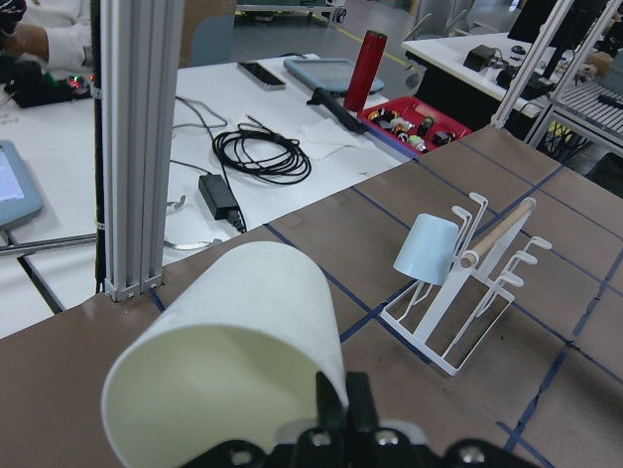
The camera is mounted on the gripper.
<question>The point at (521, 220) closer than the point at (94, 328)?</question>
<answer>no</answer>
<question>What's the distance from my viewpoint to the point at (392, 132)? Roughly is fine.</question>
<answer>138 cm</answer>
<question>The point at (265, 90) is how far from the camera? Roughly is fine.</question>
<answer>142 cm</answer>
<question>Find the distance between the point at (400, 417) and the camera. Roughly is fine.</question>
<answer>56 cm</answer>
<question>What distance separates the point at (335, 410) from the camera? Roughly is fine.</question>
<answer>13 cm</answer>
